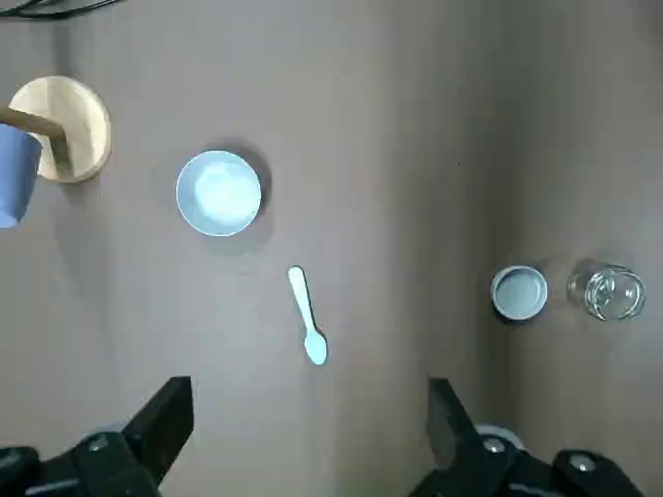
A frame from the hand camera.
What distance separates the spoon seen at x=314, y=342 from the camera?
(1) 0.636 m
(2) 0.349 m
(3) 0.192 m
1

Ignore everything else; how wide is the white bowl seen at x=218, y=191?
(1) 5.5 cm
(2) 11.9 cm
2

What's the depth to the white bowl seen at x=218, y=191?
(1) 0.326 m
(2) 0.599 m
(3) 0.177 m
2

